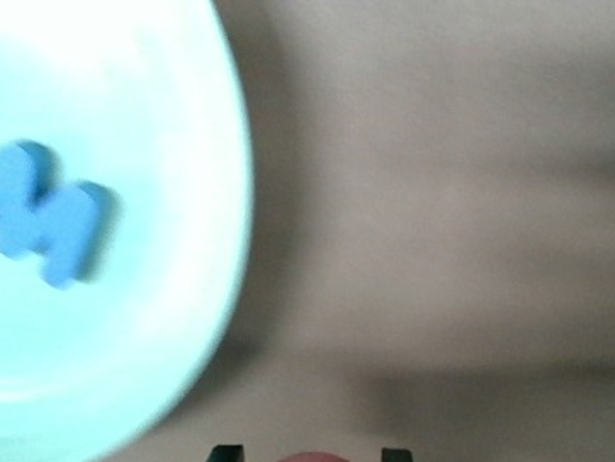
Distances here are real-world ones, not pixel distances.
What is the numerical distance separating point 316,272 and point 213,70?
67 mm

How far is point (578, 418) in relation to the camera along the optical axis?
0.196 meters

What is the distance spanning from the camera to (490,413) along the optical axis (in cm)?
20.0

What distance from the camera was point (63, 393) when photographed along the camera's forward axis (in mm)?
207

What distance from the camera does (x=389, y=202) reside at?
0.183 metres

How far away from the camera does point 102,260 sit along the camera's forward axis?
19.5 centimetres

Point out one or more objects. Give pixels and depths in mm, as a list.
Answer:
- blue letter (34, 208): 185 mm
- mint green plate (203, 129): 170 mm

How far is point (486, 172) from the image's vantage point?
177 mm

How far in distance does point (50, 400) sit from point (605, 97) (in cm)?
18.4

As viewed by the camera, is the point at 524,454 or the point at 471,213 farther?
the point at 524,454

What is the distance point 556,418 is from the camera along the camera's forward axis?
0.197 metres

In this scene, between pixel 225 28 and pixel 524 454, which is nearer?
pixel 225 28

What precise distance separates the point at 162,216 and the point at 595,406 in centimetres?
14.1

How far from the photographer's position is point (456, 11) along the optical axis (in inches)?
6.50

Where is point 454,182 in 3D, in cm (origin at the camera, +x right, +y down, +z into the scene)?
(4.0, -1.3, 17.9)

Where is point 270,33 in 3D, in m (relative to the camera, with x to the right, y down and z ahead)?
(-0.009, -0.051, 0.173)

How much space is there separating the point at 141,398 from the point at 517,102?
0.130m

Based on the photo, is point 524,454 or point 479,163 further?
point 524,454
